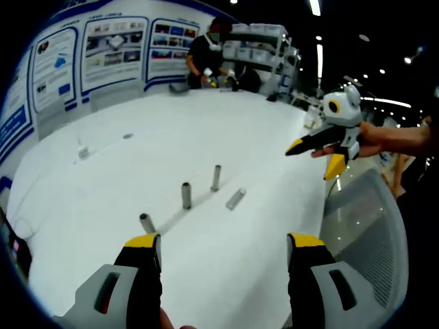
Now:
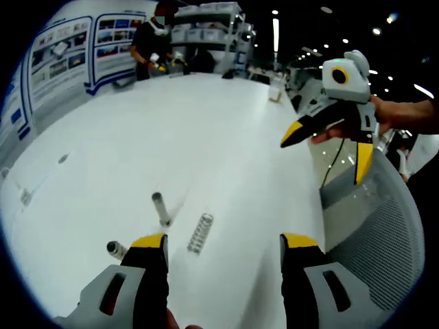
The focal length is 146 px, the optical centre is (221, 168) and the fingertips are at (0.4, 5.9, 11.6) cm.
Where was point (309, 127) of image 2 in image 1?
[308, 143]
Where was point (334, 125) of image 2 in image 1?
[331, 145]
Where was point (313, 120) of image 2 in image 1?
[311, 138]
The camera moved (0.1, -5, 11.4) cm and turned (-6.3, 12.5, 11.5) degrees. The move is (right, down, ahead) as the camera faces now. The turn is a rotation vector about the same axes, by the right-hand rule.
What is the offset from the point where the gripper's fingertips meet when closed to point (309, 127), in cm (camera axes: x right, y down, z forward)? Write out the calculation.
In image 1: (308, 143)
Lens distortion: too large to triangulate
Depth: about 18.1 cm
Right of the camera: about 12.8 cm
Down from the camera: about -6.0 cm
Offset = (right, down, depth) - fingertips = (12.8, -6.0, 18.1) - (0.4, 5.9, 11.6) = (12.4, -11.9, 6.5) cm
Between the fingers? no
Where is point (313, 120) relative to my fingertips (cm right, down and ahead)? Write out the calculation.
In image 1: (311, 138)
Lens distortion: too large to triangulate
Depth: about 17.6 cm
Right of the camera: about 13.4 cm
Down from the camera: about -7.0 cm
Offset = (right, down, depth) - fingertips = (13.4, -7.0, 17.6) - (0.4, 5.9, 11.6) = (13.0, -12.9, 6.0) cm
Between the fingers? no
